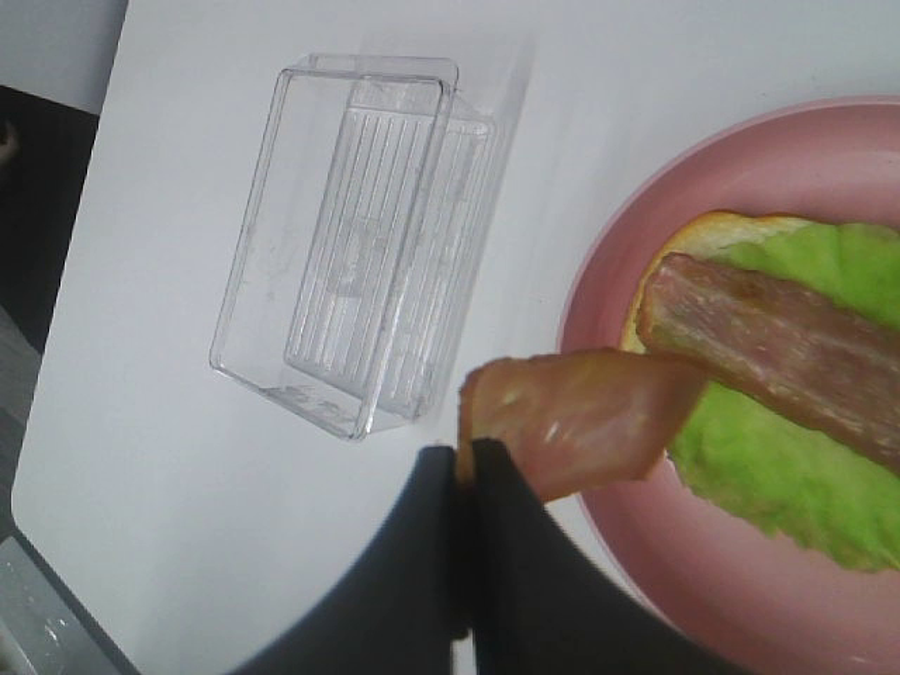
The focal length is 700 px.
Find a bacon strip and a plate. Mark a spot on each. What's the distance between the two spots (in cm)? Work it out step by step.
Bacon strip: pixel (769, 336), depth ≈ 25.0 cm
Plate: pixel (757, 598), depth ≈ 26.2 cm
Gap in the image plane ≈ 9.7 cm
Depth gap = 26.2 - 25.0 = 1.2 cm
Total distance = √(gap in the image plane² + depth gap²) = √(9.7² + 1.2²) = 9.8 cm
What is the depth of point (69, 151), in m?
1.006
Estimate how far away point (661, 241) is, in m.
0.288
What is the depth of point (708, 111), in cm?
31.0
